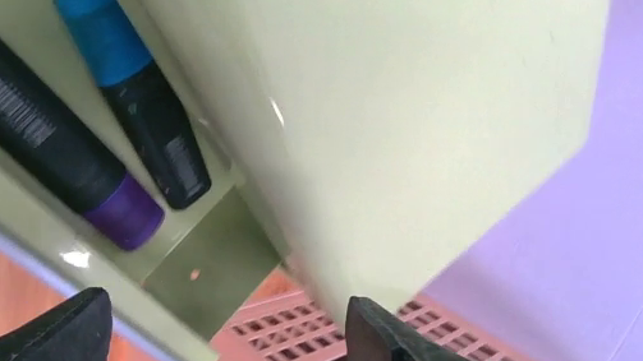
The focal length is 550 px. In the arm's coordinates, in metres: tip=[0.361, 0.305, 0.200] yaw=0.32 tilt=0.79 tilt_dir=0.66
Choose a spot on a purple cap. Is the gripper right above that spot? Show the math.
Purple cap: pixel (125, 214)
Spot straight below the gripper: (70, 187)
Error right in the image ≈ 0.019 m
Error up in the image ≈ -0.020 m
Image right, in the arm's axes = (cos(yaw), sin(yaw)) = (cos(0.32), sin(0.32)) = (0.949, 0.315)
Image up, in the arm's axes = (-sin(yaw), cos(yaw)) = (-0.315, 0.949)
Move = error right × image right + error up × image up = 0.019 × (0.949, 0.315) + (-0.020) × (-0.315, 0.949) = (0.024, -0.013) m
New position = tip + move = (0.361, 0.305) + (0.024, -0.013) = (0.385, 0.292) m
Length of the move = √(0.024² + (-0.013)²) = 0.027 m
Lined up (within 0.02 m)? 0.027 ≥ 0.02, so no
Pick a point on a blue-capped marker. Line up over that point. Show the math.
Blue-capped marker: pixel (132, 88)
Spot straight below the gripper: (70, 187)
Error right in the image ≈ 0.031 m
Error up in the image ≈ 0.028 m
Image right, in the arm's axes = (cos(yaw), sin(yaw)) = (cos(0.32), sin(0.32)) = (0.949, 0.315)
Image up, in the arm's axes = (-sin(yaw), cos(yaw)) = (-0.315, 0.949)
Move = error right × image right + error up × image up = 0.031 × (0.949, 0.315) + 0.028 × (-0.315, 0.949) = (0.021, 0.036) m
New position = tip + move = (0.361, 0.305) + (0.021, 0.036) = (0.382, 0.341) m
Length of the move = √(0.021² + 0.036²) = 0.042 m
Already lined up (within 0.02 m)? 0.042 ≥ 0.02, so no
